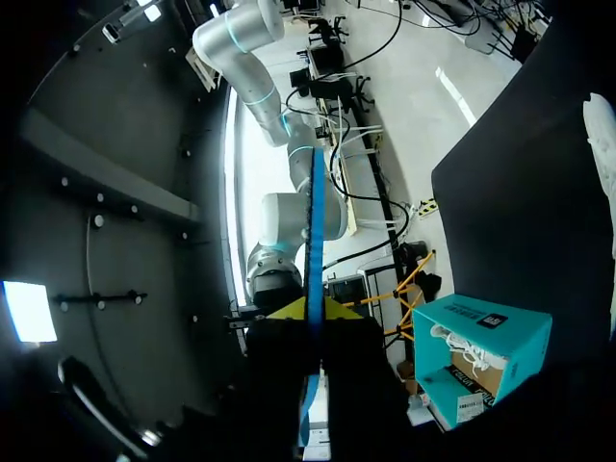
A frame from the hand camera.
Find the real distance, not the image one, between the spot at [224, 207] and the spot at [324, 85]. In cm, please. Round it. approximately 242 cm
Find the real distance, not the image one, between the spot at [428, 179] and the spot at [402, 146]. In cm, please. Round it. approximately 64 cm
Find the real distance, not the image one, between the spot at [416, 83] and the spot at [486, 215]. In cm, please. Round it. approximately 180 cm
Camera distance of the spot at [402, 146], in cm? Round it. approximately 219 cm
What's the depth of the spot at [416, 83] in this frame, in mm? approximately 1410 mm
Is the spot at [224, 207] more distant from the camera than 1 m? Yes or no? yes
